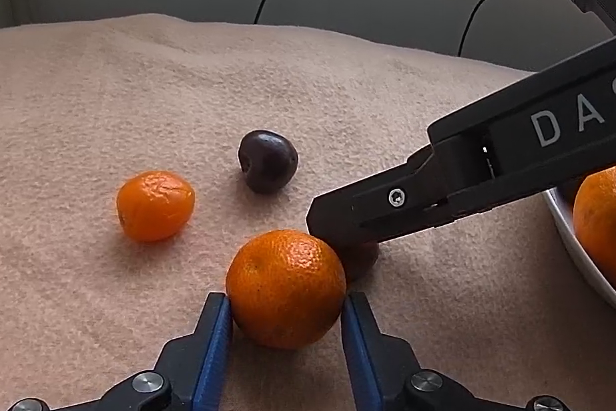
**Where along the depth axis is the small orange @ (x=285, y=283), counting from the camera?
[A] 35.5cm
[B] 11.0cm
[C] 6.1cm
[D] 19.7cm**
B

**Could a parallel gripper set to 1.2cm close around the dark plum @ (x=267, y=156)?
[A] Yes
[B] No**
B

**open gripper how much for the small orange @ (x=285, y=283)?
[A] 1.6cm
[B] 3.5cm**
B

